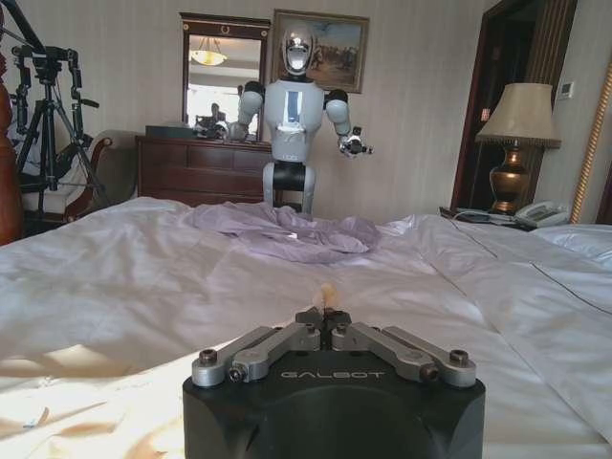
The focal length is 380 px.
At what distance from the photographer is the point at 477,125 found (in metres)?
3.23

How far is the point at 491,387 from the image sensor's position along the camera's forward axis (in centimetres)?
47.0

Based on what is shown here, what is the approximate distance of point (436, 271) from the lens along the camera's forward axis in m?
0.99

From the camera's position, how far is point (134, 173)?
305.8 cm

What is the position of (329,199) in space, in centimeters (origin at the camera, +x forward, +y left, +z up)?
(349.1, -25.5, 30.3)

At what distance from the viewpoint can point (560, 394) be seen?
462mm

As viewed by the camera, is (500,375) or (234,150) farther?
(234,150)

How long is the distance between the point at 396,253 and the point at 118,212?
0.94 meters

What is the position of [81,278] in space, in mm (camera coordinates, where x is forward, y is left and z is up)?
(682, 404, -86)

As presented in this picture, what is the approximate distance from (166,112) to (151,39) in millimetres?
600

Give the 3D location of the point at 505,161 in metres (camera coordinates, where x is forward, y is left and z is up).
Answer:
(2.161, -1.179, 0.411)

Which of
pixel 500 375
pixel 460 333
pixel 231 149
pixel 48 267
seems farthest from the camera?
pixel 231 149

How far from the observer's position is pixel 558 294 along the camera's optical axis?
2.251 feet

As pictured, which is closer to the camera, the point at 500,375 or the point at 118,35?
the point at 500,375

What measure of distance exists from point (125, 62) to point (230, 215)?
2.80 m

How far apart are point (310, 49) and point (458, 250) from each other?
118.7 cm

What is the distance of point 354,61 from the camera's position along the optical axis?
10.534 feet

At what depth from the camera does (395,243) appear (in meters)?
1.27

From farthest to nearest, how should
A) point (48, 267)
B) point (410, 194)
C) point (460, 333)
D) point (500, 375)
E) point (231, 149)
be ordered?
point (410, 194)
point (231, 149)
point (48, 267)
point (460, 333)
point (500, 375)

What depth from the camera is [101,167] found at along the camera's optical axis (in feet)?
8.72

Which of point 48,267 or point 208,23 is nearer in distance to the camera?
point 48,267

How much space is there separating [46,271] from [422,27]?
340.4 centimetres

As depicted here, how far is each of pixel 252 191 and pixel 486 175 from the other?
204.8 centimetres
